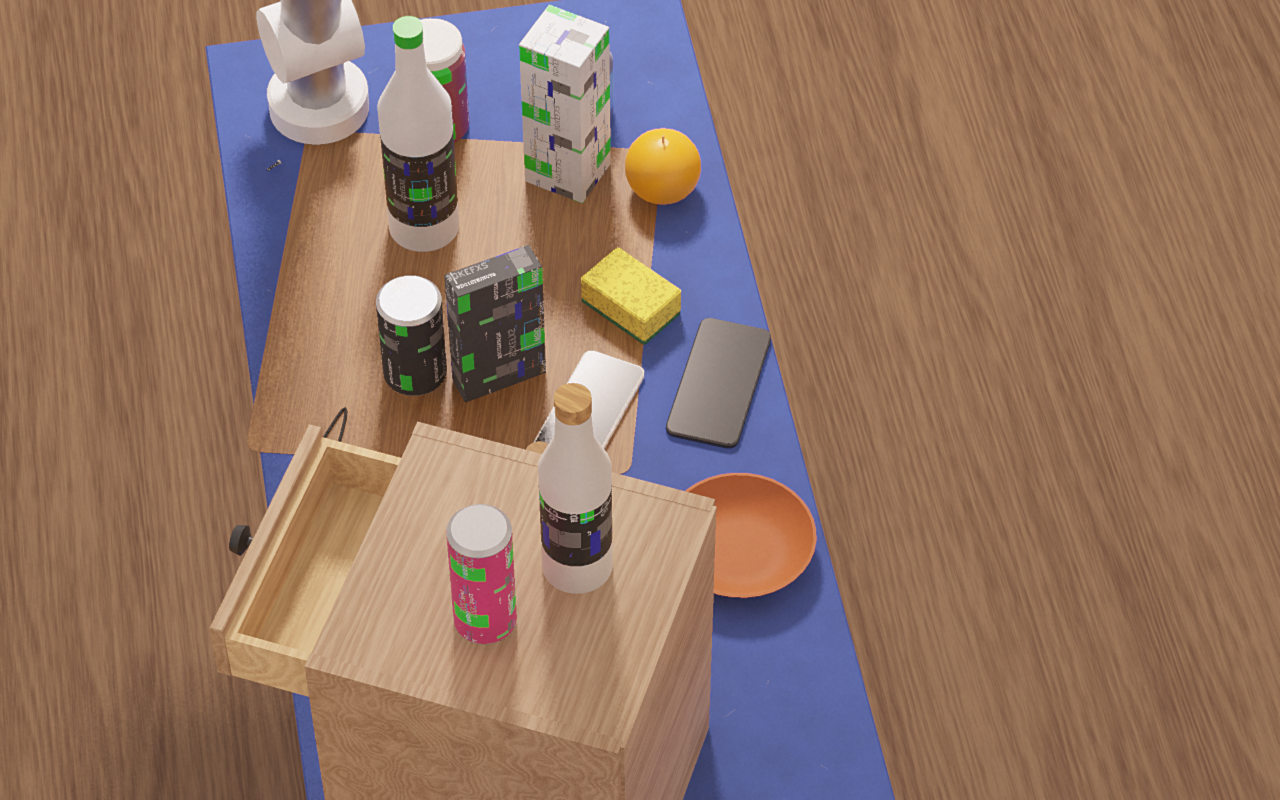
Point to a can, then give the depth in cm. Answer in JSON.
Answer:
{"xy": [411, 335], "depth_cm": 312.4}

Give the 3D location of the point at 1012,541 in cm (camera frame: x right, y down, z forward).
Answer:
(48.3, 18.3, 403.3)

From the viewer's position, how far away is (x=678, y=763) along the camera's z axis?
9.294 feet

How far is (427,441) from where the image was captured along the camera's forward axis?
2.723 meters

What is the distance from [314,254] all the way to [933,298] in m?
1.219

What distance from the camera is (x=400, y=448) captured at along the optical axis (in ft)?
10.385

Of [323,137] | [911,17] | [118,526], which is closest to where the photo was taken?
[323,137]

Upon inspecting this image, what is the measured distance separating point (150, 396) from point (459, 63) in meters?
1.025

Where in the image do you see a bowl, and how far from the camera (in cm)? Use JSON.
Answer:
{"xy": [757, 533], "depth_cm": 309.7}

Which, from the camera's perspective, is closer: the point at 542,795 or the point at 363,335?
the point at 542,795

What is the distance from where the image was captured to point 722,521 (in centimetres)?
310.6

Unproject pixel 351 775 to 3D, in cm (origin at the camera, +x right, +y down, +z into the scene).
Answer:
(-25.0, 32.6, 269.9)

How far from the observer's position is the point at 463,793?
266.1cm

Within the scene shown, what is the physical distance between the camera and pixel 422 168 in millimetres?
3223

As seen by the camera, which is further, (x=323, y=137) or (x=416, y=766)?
(x=323, y=137)

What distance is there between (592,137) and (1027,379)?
1079 millimetres

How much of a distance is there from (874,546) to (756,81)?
0.839 meters

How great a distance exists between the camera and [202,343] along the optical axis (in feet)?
13.892

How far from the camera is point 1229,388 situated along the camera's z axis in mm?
4187
